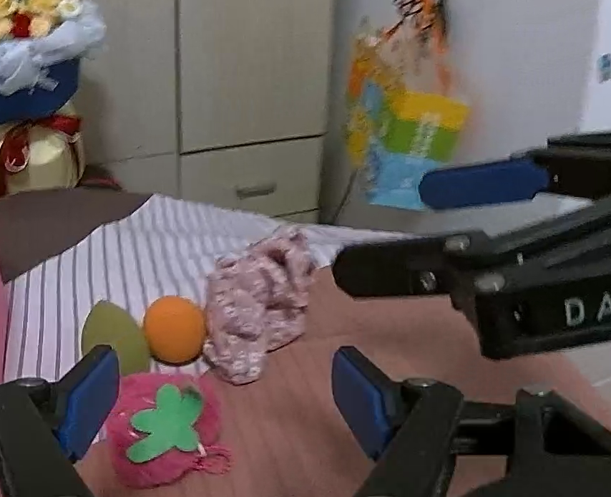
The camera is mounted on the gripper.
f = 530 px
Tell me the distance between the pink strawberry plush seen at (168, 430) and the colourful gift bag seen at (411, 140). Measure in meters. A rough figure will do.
0.63 metres.
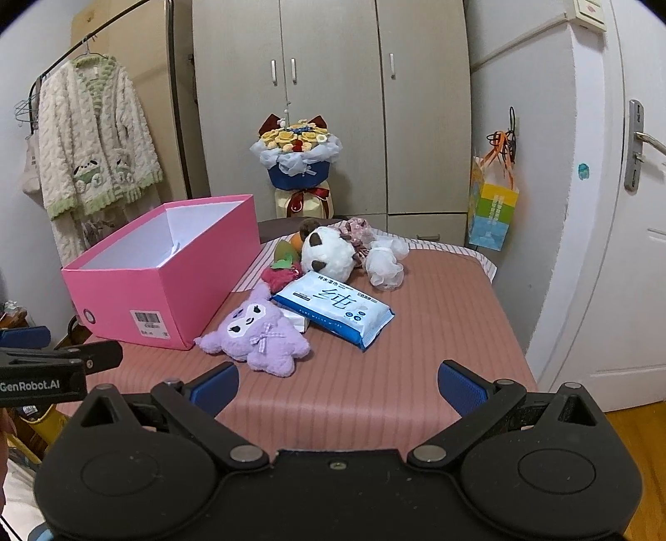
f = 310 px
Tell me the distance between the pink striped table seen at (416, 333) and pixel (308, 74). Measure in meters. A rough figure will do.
1.03 metres.
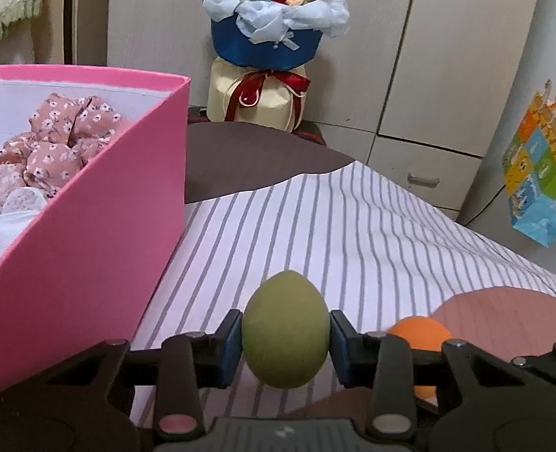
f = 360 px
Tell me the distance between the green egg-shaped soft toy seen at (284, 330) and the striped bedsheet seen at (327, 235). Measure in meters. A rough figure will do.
0.15 metres.
